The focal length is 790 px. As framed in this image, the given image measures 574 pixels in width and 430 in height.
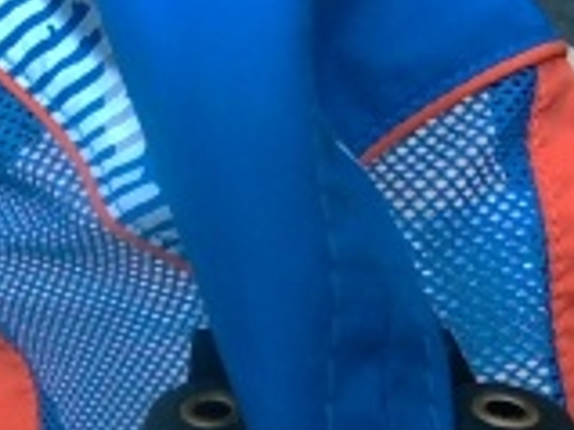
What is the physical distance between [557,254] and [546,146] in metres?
0.017

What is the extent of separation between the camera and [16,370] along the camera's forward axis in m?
0.126

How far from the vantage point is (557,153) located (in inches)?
4.57

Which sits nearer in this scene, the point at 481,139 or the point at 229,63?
the point at 229,63

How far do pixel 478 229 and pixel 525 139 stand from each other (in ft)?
0.053

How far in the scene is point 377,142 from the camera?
11.3cm

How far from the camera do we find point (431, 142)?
0.372 feet

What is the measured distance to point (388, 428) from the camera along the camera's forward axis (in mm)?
73

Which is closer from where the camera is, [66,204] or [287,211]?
[287,211]

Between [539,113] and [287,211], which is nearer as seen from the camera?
[287,211]

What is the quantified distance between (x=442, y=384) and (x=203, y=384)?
0.080 ft

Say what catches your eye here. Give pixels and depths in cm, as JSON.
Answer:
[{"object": "cap", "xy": [265, 92], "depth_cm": 8.3}]

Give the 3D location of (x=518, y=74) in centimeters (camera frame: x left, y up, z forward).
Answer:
(-3.3, 2.0, 11.8)

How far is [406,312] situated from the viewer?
7.9 cm

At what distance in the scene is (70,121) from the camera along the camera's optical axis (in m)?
0.117

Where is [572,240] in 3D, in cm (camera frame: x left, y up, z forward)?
(-3.8, -0.4, 10.9)

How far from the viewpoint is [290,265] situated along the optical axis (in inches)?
3.06

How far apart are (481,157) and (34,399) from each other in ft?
0.256
